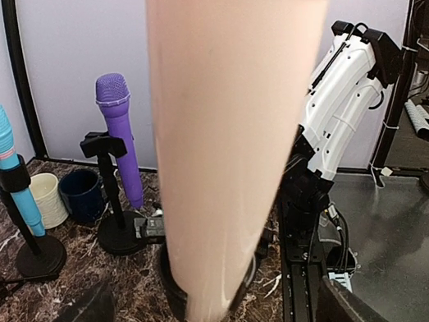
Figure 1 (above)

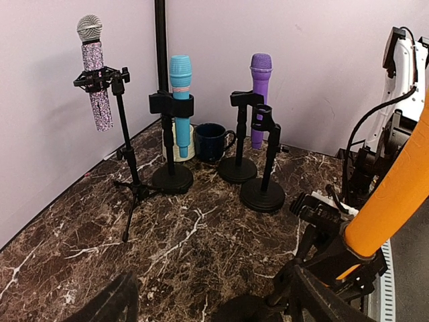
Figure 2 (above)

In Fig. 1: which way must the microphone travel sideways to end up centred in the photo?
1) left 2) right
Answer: 2
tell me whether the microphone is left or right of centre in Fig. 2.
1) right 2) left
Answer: 2
